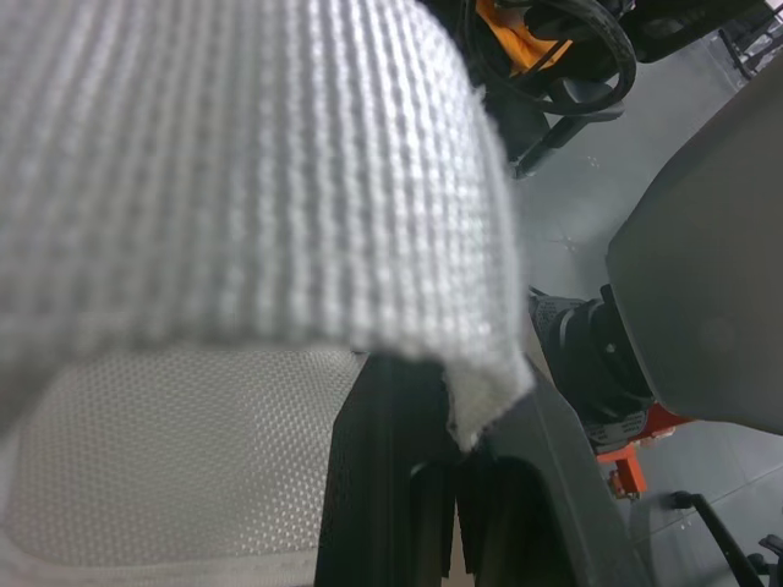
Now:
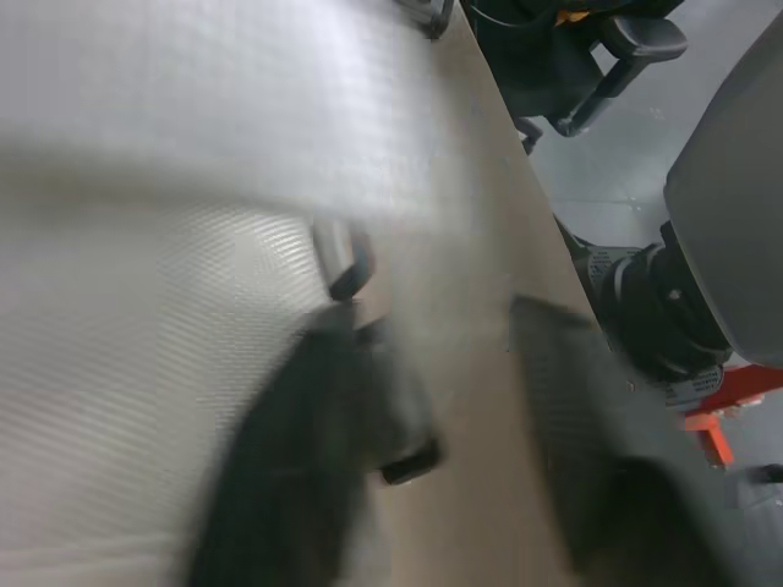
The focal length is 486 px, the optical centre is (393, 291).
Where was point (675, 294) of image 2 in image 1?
[611, 348]
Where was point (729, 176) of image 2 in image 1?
[660, 254]
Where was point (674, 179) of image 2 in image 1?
[616, 250]
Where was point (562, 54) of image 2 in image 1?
[514, 104]
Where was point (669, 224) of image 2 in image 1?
[609, 287]
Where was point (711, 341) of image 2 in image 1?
[639, 390]
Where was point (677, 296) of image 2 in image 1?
[612, 350]
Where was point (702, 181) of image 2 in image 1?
[638, 254]
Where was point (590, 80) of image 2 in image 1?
[538, 129]
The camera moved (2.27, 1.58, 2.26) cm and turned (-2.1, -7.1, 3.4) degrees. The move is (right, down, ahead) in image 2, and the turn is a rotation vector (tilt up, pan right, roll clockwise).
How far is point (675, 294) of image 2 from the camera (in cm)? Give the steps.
Same point in image 1: (611, 348)
Lens distortion: small
Without the rotation = (611, 348) rotated by (2.1, 7.1, -3.4) degrees = (690, 318)
Shift in y = 318 - 294 = 24 px
Pixels from centre = 318 - 291 = 27 px
Depth = (focal length · move down - pixels from centre · move ahead) / shift = (486 · 1.58 - 27 · 2.26) / 24 = (767.88 - 61.02) / 24 = 706.86 / 24 = 29.5 cm
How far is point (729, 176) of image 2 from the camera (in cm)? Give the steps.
Same point in image 1: (660, 254)
Lens distortion: small
Without the rotation = (660, 254) rotated by (2.1, 7.1, -3.4) degrees = (742, 213)
Shift in y = 213 - 176 = 37 px
Pixels from centre = 213 - 291 = -78 px
Depth = (focal length · move down - pixels from centre · move ahead) / shift = (486 · 1.58 - (-78) · 2.26) / 37 = (767.88 - (-176.28)) / 37 = 944.16 / 37 = 25.5 cm
